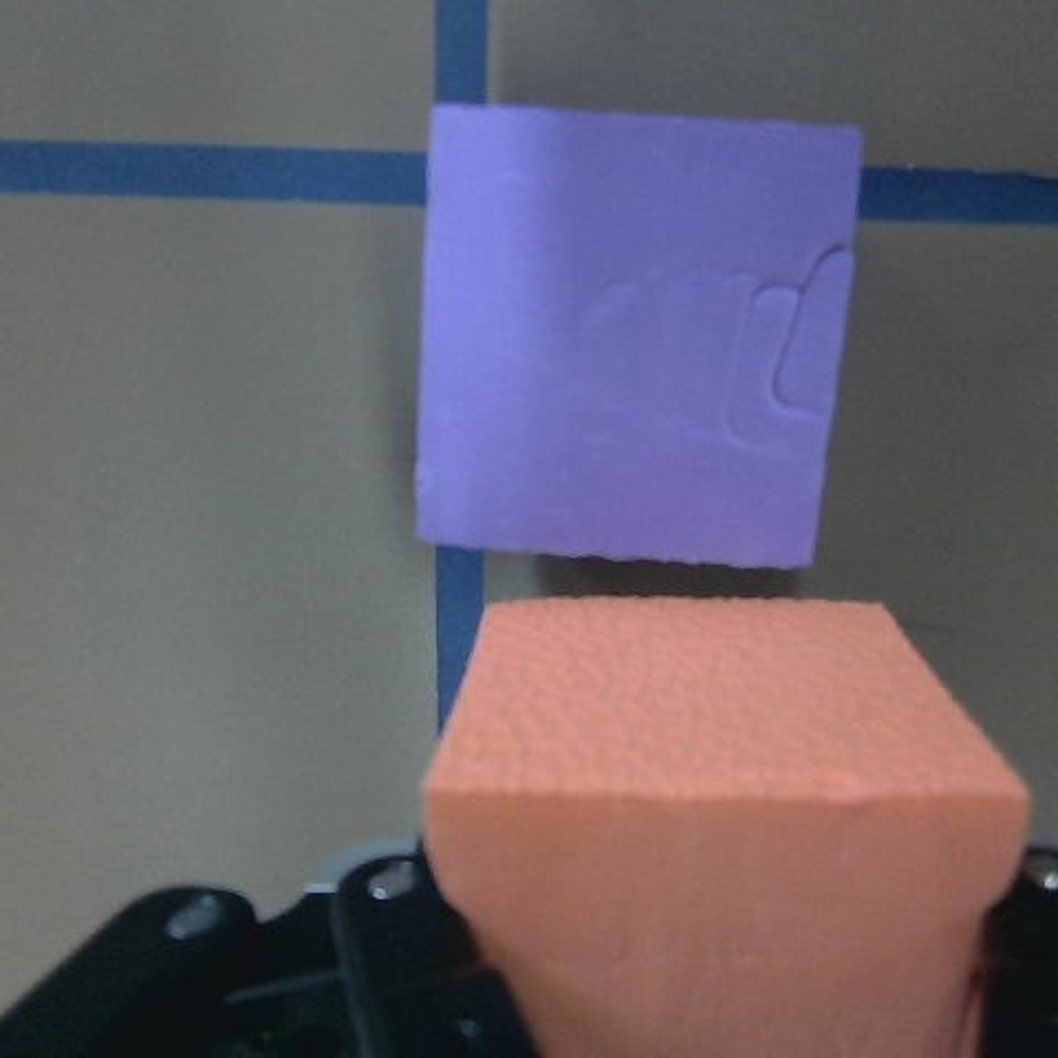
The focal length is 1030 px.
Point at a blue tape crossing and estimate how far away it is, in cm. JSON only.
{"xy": [384, 177], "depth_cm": 19.6}
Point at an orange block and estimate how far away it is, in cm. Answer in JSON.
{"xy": [730, 772], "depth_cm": 10.6}
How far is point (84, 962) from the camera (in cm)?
9.5
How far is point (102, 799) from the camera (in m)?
0.23
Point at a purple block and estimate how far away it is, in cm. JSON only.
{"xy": [642, 331], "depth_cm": 14.2}
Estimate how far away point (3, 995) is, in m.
0.24
